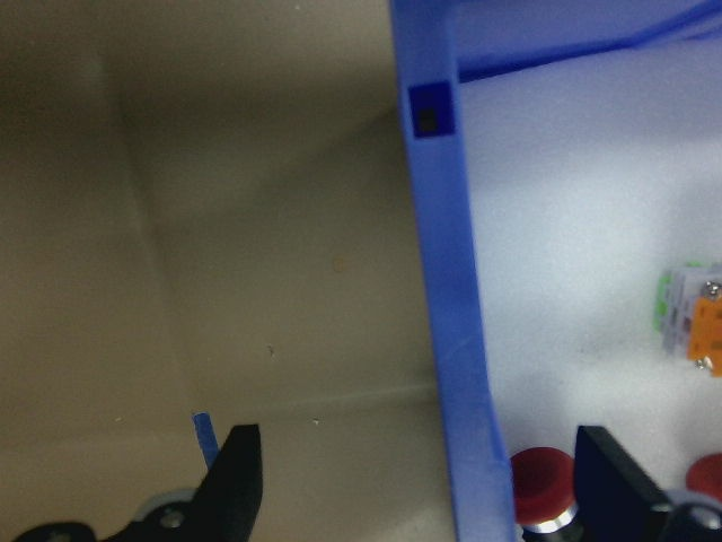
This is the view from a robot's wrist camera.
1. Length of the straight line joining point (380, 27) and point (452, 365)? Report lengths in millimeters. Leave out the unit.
168
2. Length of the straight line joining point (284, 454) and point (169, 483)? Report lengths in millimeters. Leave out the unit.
70
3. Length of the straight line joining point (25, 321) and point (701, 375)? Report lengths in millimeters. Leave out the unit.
332
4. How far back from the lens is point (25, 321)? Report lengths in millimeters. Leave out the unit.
279
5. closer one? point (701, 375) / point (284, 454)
point (701, 375)
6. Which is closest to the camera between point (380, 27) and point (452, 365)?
point (452, 365)
